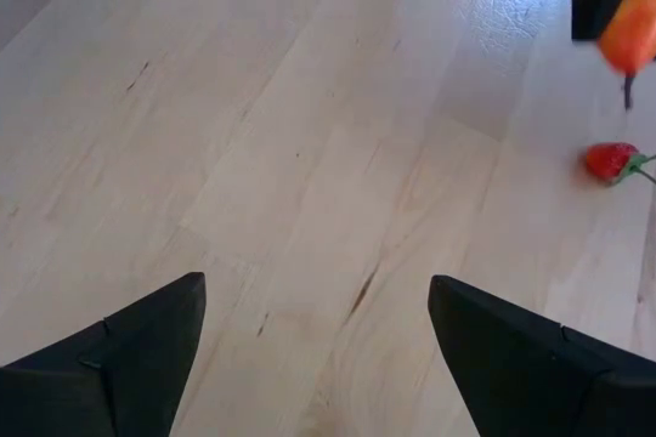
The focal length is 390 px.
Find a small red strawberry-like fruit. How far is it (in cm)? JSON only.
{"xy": [614, 159], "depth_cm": 22.4}
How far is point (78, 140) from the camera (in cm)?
20.7
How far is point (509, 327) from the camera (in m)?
0.074
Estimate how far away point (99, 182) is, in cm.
20.0
